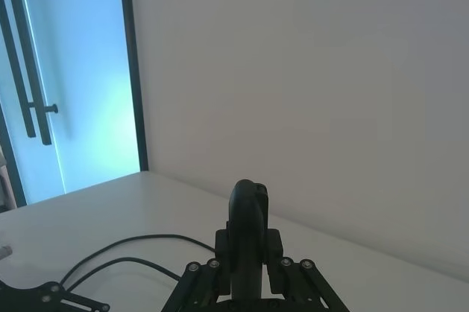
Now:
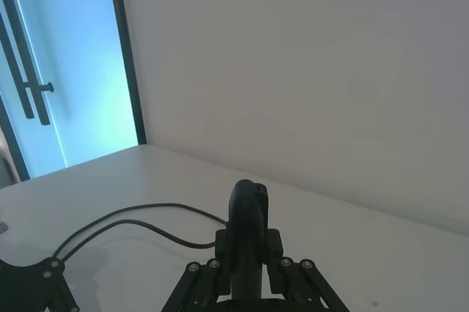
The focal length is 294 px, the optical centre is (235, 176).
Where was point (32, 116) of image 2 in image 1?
[34, 135]
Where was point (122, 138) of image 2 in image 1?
[124, 163]
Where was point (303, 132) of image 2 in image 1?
[301, 170]
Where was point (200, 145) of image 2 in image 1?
[201, 175]
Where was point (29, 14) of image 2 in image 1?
[41, 40]
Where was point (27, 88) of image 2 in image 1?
[31, 108]
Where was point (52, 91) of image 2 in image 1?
[56, 112]
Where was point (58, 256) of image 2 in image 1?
[59, 287]
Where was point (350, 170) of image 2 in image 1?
[346, 209]
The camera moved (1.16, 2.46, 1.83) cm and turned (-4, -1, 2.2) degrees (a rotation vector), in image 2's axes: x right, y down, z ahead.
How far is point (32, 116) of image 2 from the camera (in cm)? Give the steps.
Same point in image 1: (34, 135)
Lens distortion: small
Without the rotation = (34, 135) rotated by (4, 1, -2.2) degrees = (37, 122)
Disparity in y = 122 - 116 = 6 px, too small to triangulate
Depth by eye ≈ 125.1 cm
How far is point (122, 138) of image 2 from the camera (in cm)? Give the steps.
Same point in image 1: (124, 163)
Lens distortion: small
Without the rotation = (124, 163) rotated by (4, 1, -2.2) degrees = (128, 147)
Disparity in y = 147 - 138 = 9 px, too small to triangulate
Depth by eye ≈ 96.5 cm
